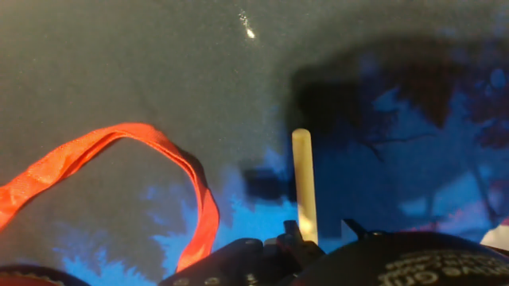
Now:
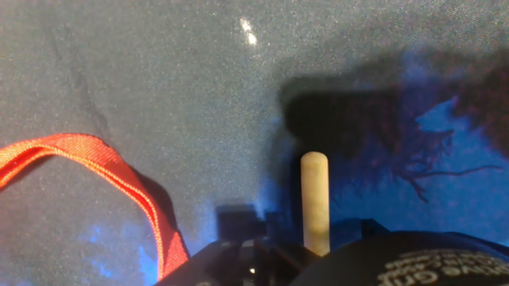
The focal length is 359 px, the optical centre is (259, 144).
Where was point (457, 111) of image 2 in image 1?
[400, 95]
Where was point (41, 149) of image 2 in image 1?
[116, 133]
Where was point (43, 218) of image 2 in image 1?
[113, 183]
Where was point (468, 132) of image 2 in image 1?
[408, 110]
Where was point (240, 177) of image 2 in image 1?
[250, 148]
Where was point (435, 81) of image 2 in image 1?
[383, 75]
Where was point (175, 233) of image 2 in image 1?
[207, 190]
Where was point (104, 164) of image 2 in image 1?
[159, 142]
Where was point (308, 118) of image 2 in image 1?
[296, 105]
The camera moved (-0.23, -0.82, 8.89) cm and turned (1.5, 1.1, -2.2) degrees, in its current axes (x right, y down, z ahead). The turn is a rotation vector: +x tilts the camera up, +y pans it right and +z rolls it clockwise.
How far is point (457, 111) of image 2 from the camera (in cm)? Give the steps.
Same point in image 1: (400, 95)
Lens distortion: small
With the camera's turn undone = (400, 95) rotated by (-1.5, -1.1, 2.2) degrees = (393, 110)
Parallax in x = 393 - 457 = -64 px
Pixels from centre = 393 - 259 = 134 px
Depth = (focal length * move right - pixels from centre * move ahead) / parallax = (359 * (-0.23) - 134 * 8.89) / (-64) = (-82.57 - 1191.26) / (-64) = -1273.83 / (-64) = 19.9 cm
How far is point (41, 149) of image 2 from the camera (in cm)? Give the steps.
Same point in image 1: (116, 133)
Lens distortion: small
With the camera's turn undone = (116, 133) rotated by (-1.5, -1.1, 2.2) degrees = (108, 137)
Parallax in x = 108 - 41 = 67 px
Pixels from centre = 108 - 259 = -151 px
Depth = (focal length * move right - pixels from centre * move ahead) / parallax = (359 * (-0.23) - (-151) * 8.89) / 67 = (-82.57 - (-1342.39)) / 67 = 1259.82 / 67 = 18.8 cm
